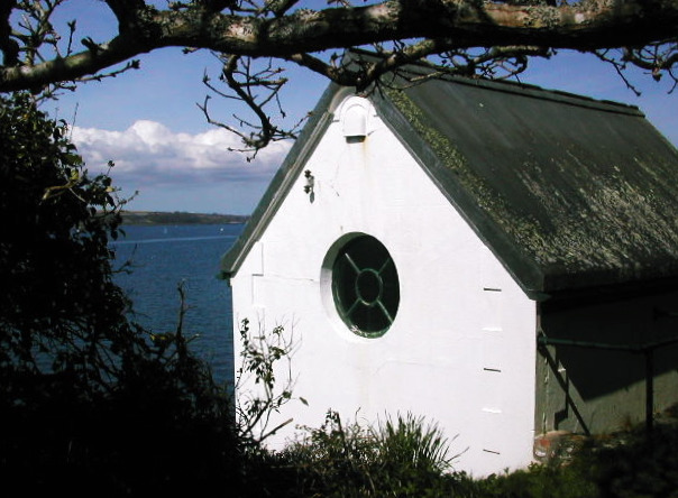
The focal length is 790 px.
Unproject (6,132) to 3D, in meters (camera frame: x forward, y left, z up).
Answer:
(5.94, 2.50, 0.87)

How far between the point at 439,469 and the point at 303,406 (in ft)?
8.74

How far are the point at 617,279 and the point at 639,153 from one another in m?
5.44

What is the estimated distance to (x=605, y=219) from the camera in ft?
34.4

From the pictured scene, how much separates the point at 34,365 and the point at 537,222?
5927 mm

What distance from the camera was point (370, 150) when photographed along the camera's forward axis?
10.1 meters

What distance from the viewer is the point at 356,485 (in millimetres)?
7484

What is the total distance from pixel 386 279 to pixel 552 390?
100 inches

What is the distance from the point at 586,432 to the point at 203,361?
5036mm

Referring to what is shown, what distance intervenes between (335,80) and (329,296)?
226 inches

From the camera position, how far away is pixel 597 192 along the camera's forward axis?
11125 millimetres

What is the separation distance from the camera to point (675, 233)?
37.1 feet

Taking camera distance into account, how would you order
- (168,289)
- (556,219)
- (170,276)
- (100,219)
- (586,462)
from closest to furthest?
(100,219)
(586,462)
(556,219)
(168,289)
(170,276)

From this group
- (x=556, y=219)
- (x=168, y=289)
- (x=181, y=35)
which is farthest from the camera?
(x=168, y=289)

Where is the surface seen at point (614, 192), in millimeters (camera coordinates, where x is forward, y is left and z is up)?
(11453, -3993, 821)

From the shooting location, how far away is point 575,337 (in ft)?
30.3

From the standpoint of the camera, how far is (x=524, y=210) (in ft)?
31.0

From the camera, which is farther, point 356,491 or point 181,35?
point 356,491

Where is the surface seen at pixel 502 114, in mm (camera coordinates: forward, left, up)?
(11750, -2428, 1994)

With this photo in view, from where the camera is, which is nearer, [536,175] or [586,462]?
[586,462]

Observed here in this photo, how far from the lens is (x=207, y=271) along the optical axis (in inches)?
2128

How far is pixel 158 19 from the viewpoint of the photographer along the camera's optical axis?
4180 millimetres

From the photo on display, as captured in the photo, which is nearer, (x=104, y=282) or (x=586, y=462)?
(x=104, y=282)
